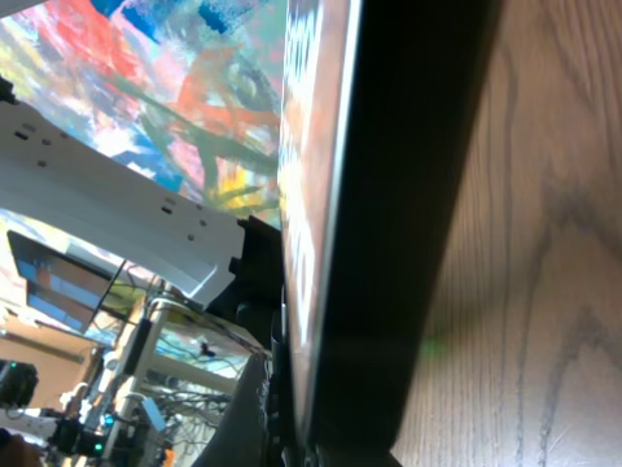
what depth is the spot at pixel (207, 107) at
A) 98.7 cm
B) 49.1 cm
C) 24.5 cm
A
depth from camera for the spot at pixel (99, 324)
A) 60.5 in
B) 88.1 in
B
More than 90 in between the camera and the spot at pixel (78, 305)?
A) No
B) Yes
A
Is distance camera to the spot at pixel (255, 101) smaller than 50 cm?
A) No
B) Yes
A
